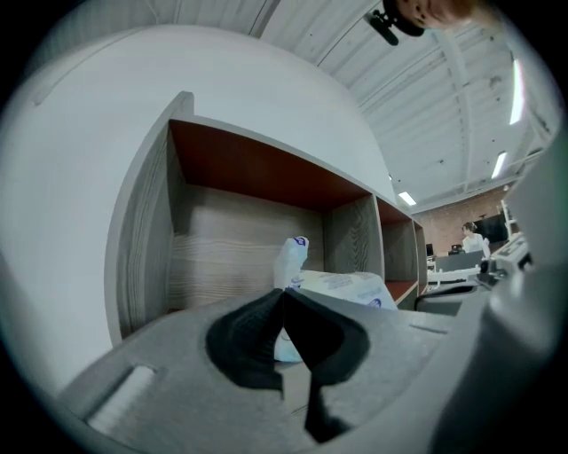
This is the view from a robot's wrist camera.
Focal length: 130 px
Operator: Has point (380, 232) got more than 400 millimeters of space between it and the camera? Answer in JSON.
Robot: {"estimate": false}
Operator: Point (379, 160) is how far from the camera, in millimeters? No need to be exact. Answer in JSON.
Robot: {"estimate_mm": 676}
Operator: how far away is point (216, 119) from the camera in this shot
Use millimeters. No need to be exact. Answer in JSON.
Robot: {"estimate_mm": 235}
